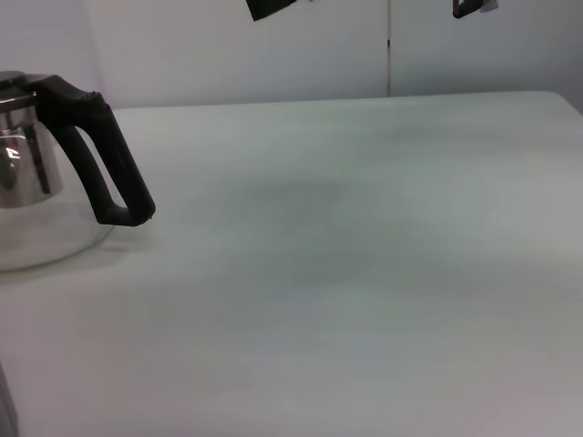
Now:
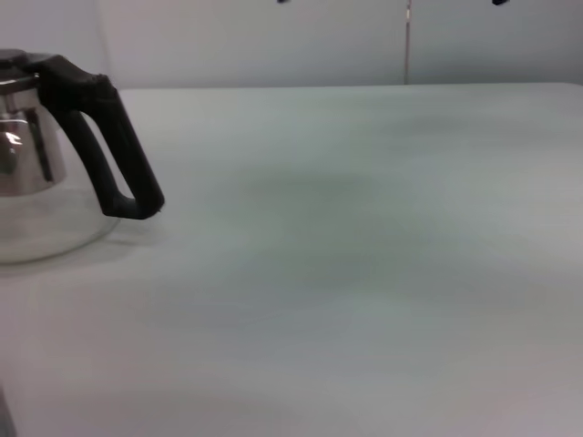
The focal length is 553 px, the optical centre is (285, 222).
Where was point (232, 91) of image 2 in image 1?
[223, 106]
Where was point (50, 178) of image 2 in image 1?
[48, 190]
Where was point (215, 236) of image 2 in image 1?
[203, 241]
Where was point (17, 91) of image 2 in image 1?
[17, 109]
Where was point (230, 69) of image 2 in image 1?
[220, 86]
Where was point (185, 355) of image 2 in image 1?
[173, 349]
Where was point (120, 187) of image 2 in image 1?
[113, 196]
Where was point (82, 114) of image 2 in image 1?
[77, 129]
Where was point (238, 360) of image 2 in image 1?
[222, 352]
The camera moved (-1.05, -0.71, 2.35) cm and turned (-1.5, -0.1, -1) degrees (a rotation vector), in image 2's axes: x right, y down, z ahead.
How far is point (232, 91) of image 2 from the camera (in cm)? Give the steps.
Same point in image 1: (223, 106)
Lens distortion: small
Corrected for the turn = (223, 106) rotated by (1.5, 0.1, 1) degrees = (226, 90)
Parallax in x = 226 - 232 = -6 px, too small to triangulate
Depth by eye ≈ 71.7 cm
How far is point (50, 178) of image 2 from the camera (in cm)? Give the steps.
Same point in image 1: (48, 190)
Lens distortion: small
Corrected for the turn = (48, 190) rotated by (1.5, 0.1, 1) degrees = (49, 171)
Parallax in y = 171 - 178 = -7 px, too small to triangulate
Depth by eye ≈ 37.0 cm
